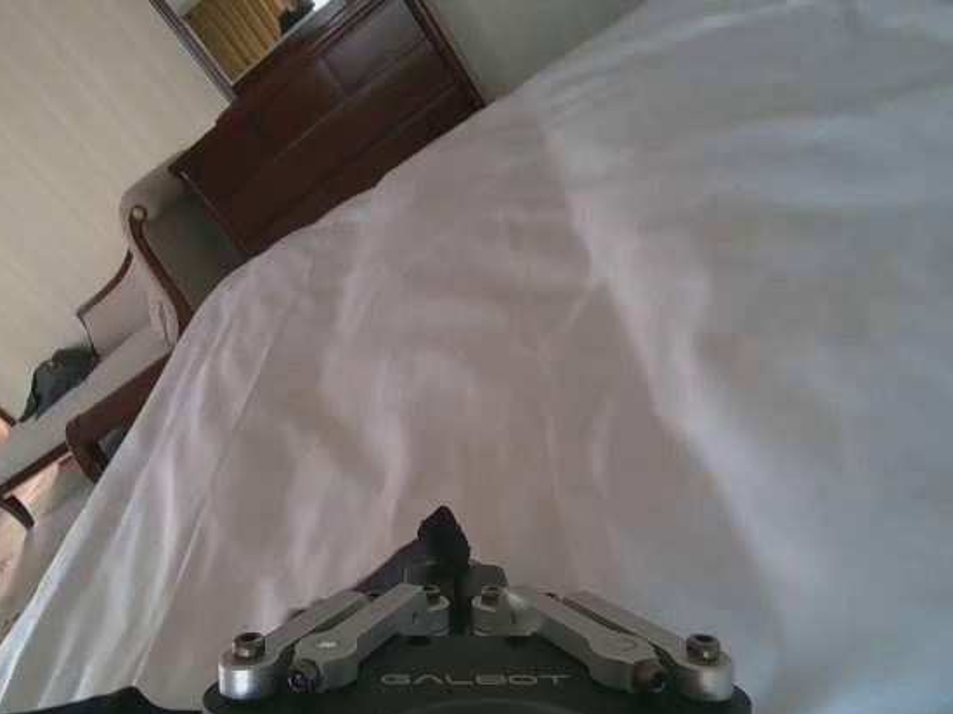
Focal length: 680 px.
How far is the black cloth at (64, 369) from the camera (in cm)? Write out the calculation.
True size ≈ 41.0 cm
Opposite edges: (28, 400), (89, 349)
Size in the image = √((89 − 28)² + (400 − 349)²) = 80 px
Depth = focal length × true size ÷ size in the image = 680 × 41.0 ÷ 80 = 348.5 cm
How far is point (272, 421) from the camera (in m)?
0.649
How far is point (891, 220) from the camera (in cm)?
34.2
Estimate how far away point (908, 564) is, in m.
0.230
